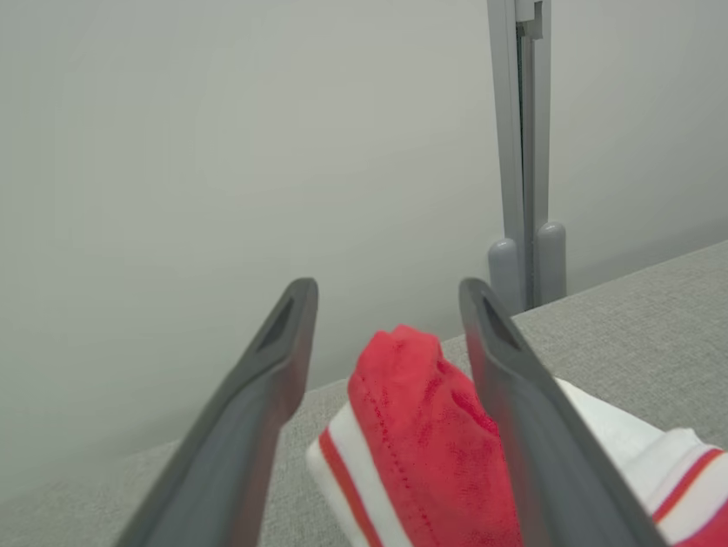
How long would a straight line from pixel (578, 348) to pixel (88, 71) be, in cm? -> 43.9 cm
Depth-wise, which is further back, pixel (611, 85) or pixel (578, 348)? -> Pixel (611, 85)
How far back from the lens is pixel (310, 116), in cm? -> 40.9 cm
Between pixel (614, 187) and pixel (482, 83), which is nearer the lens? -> Pixel (482, 83)
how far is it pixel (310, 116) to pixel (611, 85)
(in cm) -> 32.3 cm
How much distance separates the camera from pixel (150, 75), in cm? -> 37.5 cm
